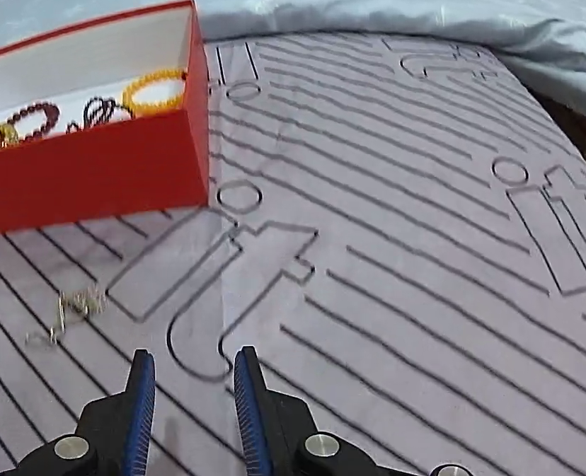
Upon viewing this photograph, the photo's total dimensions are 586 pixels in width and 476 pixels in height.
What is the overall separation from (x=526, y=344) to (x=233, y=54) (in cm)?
32.8

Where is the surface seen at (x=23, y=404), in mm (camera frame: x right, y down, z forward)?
(-124, 80, 168)

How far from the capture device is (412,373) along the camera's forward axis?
18.1 centimetres

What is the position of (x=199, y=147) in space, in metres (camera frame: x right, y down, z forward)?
(-0.050, -0.050, 0.236)

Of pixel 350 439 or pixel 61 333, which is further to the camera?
pixel 61 333

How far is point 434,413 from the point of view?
0.553ft

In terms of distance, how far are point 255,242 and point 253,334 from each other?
0.176 ft

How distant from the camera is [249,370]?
109 mm

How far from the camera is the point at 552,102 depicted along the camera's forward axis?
430 mm

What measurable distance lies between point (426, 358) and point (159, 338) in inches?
4.83

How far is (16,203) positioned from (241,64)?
0.22 metres

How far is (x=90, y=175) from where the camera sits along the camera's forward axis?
8.50 inches

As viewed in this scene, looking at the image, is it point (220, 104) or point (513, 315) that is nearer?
point (513, 315)

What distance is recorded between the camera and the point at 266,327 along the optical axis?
0.648ft

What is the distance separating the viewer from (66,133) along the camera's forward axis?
192 millimetres

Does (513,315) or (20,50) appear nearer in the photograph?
(513,315)

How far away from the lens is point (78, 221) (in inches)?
9.46
